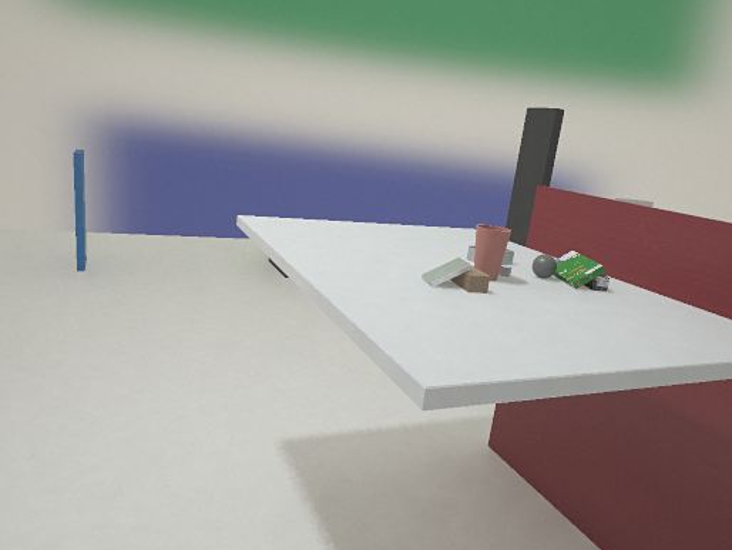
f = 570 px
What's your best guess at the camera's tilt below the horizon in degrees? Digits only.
13
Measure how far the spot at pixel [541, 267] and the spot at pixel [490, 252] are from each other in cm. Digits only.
15.8
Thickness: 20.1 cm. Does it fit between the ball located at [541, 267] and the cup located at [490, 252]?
no
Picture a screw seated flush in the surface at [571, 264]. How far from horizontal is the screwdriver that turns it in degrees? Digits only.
53
